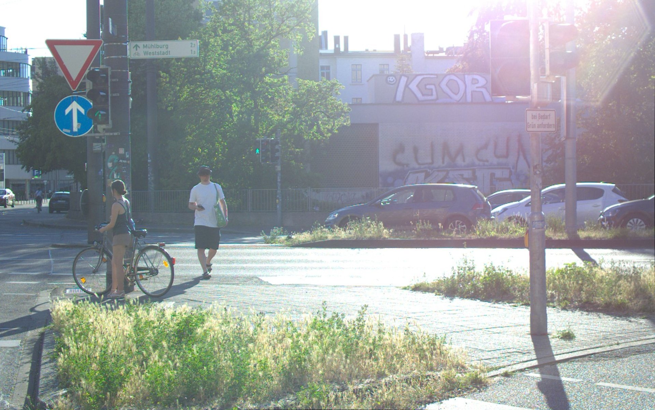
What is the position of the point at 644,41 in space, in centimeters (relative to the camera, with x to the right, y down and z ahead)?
(1115, -552, 4080)

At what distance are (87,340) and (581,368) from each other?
4223mm

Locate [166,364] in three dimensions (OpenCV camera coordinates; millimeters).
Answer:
(-1084, 1106, 7994)

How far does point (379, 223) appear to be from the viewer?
94.6 feet

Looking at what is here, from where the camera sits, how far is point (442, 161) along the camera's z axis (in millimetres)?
52399

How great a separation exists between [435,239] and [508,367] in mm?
15473

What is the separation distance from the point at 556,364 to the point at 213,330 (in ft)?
9.67

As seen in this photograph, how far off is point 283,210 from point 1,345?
3183cm

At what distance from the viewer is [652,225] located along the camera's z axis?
24584mm

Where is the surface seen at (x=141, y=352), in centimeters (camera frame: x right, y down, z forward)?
(-132, 108, 839)

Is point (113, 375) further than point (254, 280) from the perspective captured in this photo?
No

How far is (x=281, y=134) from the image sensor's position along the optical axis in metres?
45.1

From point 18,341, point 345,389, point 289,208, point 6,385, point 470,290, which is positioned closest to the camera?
point 345,389

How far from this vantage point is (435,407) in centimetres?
813

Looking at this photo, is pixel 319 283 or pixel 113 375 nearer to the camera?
pixel 113 375

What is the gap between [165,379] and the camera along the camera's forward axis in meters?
7.46

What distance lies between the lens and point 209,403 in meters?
7.67

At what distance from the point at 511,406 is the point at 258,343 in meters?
2.13

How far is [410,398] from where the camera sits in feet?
26.7

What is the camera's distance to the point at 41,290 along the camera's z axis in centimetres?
1741

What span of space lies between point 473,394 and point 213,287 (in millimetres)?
9370

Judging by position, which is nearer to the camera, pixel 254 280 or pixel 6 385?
pixel 6 385

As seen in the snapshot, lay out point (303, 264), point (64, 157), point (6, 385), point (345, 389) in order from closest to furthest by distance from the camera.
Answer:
point (345, 389)
point (6, 385)
point (303, 264)
point (64, 157)
